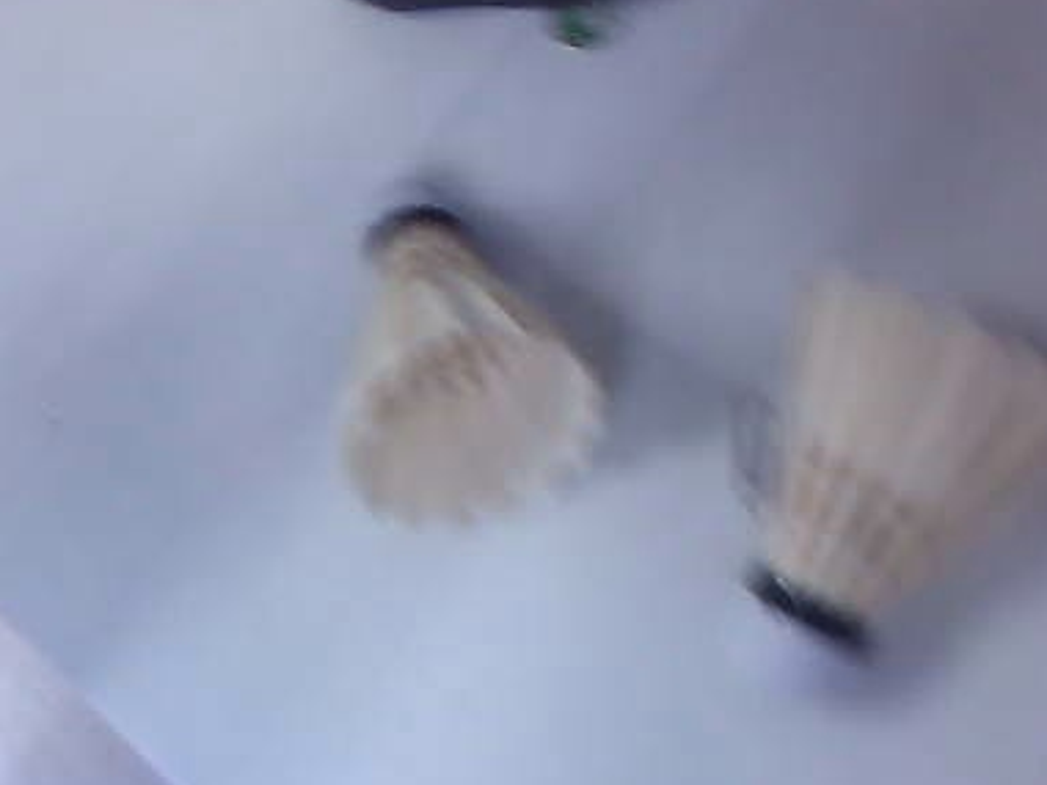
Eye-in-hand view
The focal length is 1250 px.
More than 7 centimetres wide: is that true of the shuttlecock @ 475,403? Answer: no
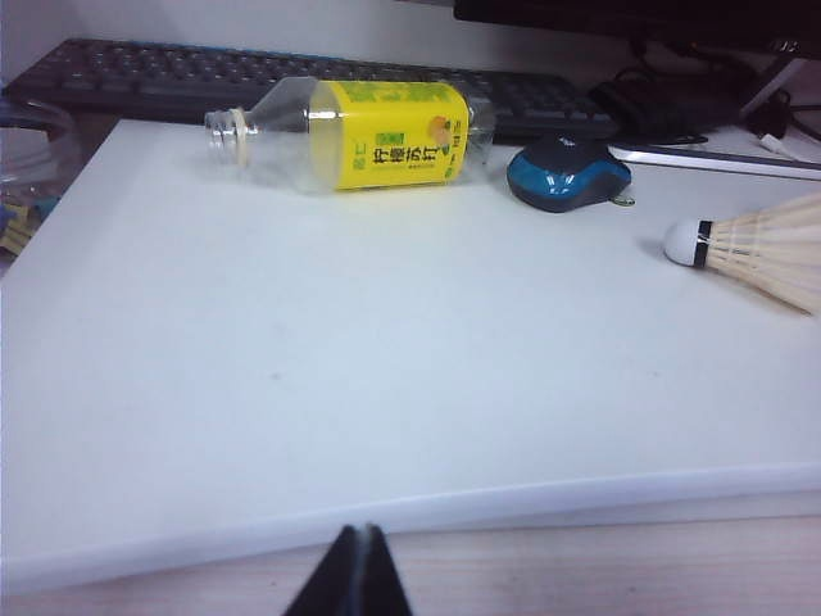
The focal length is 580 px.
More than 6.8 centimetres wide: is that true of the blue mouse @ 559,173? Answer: no
